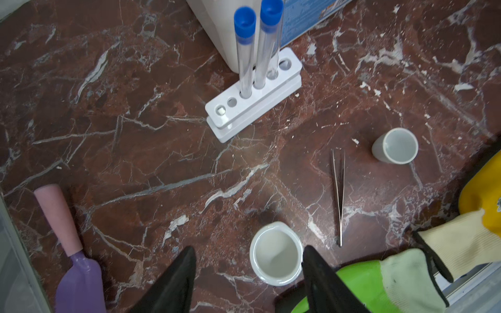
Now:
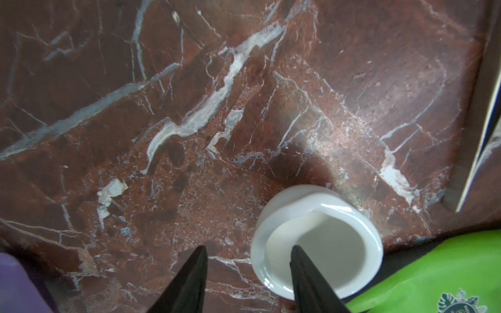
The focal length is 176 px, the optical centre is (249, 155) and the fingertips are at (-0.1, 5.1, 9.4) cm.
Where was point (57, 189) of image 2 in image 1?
[149, 217]
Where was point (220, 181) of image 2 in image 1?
[236, 221]
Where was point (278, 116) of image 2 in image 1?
[265, 194]
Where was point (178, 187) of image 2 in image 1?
[214, 223]
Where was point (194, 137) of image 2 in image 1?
[229, 198]
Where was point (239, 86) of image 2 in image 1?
[251, 180]
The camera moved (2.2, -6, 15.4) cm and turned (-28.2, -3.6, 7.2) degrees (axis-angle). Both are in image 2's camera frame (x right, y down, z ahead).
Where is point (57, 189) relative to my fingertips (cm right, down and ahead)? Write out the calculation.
In image 1: (149, 217)
Lens distortion: small
Corrected for the turn = (149, 217) rotated by (28.2, 3.6, -7.2) degrees = (171, 138)
Disparity in x = 171 - 57 = 114 px
Pixels from centre = 171 - 249 = -78 px
Depth = (focal length * move right - pixels from centre * move ahead) / disparity = (176 * 2.2 - (-78) * 15.4) / 114 = (387.2 - (-1201.2)) / 114 = 1588.4 / 114 = 13.9 cm
Right of the camera: about -15.3 cm
Down from the camera: about 2.5 cm
From the fingertips = (right, down, depth) - fingertips = (-15.3, 2.5, 13.9) - (-0.1, 5.1, 9.4) = (-15.2, -2.6, 4.5) cm
Would closing now pinch that exact spot? no
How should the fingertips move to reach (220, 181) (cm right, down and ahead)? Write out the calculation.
In image 1: (236, 221)
Lens distortion: small, but non-square pixels can throw off triangulation
Depth by eye: about 12.7 cm
Right of the camera: about -2.1 cm
Down from the camera: about 1.7 cm
From the fingertips = (right, down, depth) - fingertips = (-2.1, 1.7, 12.7) - (-0.1, 5.1, 9.4) = (-2.0, -3.4, 3.3) cm
Would closing now pinch that exact spot? no
